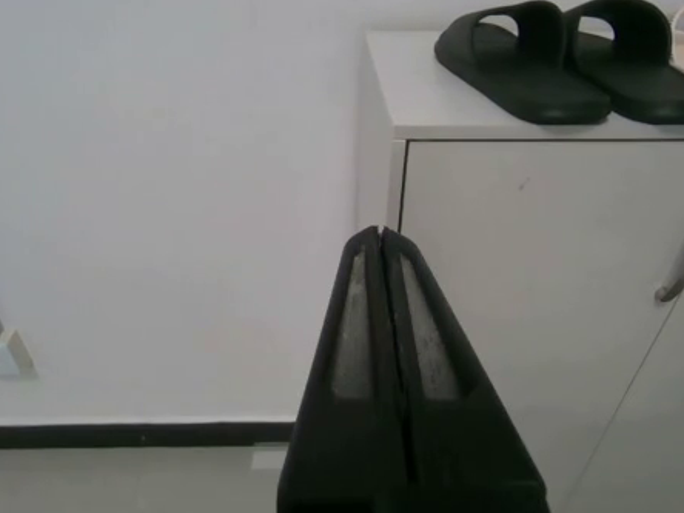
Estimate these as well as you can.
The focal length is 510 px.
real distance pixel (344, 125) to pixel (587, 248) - 31.6 cm
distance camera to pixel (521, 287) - 38.6 cm
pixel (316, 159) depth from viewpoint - 60.7 cm
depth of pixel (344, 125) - 58.5 cm
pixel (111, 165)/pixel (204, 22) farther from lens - pixel (111, 165)
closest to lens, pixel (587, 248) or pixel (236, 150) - pixel (587, 248)
